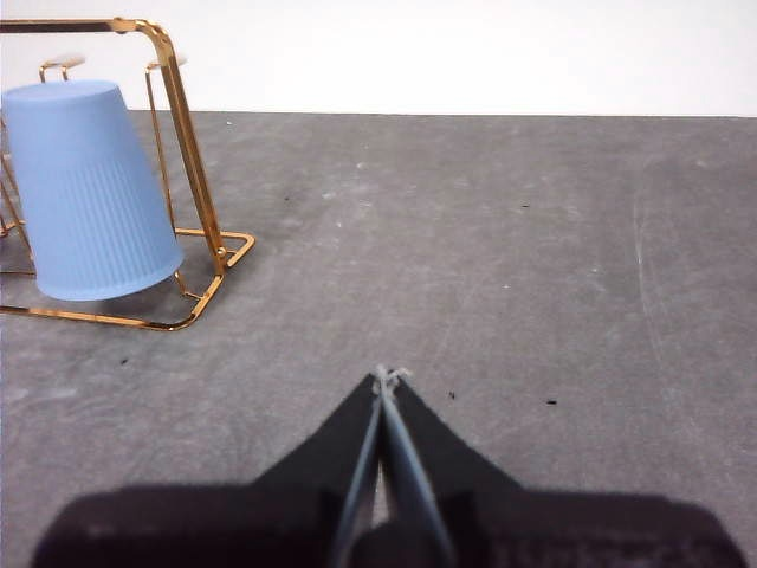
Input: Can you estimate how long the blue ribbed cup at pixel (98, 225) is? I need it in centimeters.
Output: It's 11.9 cm long.
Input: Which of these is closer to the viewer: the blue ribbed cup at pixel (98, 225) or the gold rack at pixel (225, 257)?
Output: The blue ribbed cup is closer.
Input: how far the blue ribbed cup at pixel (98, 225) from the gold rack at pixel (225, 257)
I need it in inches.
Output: Straight line: 4.7 in.
